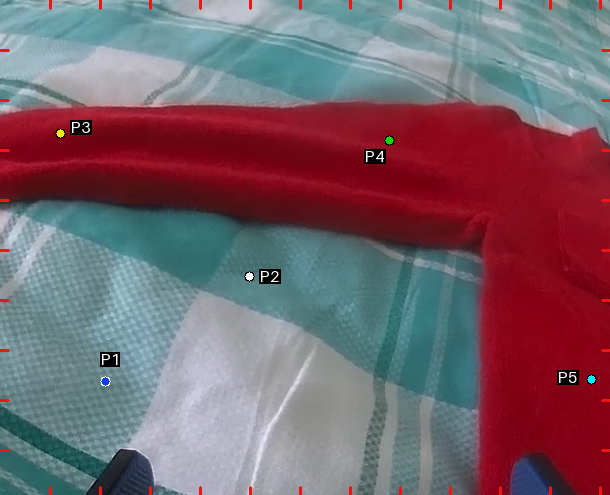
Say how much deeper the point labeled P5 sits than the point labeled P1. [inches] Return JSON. {"answer_in": 1.4}
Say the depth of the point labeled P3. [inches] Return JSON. {"answer_in": 8.6}
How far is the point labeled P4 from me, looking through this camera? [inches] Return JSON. {"answer_in": 11.0}
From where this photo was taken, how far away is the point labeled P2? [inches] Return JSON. {"answer_in": 7.7}
